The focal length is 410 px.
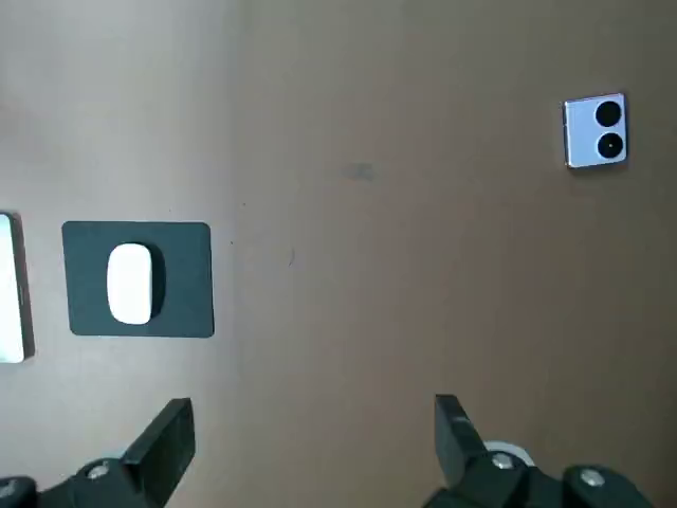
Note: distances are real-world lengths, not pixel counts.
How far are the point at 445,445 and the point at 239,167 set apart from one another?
0.489 meters

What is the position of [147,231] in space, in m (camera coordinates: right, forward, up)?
(-0.265, 0.562, 0.034)

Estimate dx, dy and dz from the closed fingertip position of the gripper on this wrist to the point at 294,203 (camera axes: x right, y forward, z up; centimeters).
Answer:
(-5.3, 39.9, 12.5)

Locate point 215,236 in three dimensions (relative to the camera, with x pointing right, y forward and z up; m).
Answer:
(-0.171, 0.563, 0.027)

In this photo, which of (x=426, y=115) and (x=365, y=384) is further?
(x=365, y=384)

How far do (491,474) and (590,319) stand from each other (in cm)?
57.3

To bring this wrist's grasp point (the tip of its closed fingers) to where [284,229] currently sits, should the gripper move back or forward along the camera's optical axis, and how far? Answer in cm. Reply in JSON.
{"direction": "forward", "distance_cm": 40.4}

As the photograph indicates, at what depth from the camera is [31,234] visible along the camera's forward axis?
56.6 centimetres

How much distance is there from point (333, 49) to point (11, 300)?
0.566m

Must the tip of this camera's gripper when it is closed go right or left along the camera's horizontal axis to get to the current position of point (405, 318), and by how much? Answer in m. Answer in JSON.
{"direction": "right", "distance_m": 0.100}

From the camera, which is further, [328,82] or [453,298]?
[453,298]

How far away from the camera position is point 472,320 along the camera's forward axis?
0.572 m

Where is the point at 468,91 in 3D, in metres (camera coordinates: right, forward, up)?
(0.167, 0.532, 0.214)

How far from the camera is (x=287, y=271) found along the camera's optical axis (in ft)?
1.862

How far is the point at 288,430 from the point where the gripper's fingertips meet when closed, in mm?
491

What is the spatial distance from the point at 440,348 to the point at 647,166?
36.8 centimetres

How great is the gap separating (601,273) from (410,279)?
0.263 meters

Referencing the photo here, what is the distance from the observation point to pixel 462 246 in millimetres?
559

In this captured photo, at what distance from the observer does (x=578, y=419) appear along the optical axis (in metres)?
0.589

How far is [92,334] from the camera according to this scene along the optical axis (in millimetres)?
584

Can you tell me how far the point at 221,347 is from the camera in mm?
584

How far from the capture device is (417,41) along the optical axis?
0.525 meters

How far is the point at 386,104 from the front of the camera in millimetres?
536

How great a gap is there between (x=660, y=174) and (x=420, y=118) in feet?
1.082

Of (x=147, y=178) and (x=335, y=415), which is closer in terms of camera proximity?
(x=147, y=178)
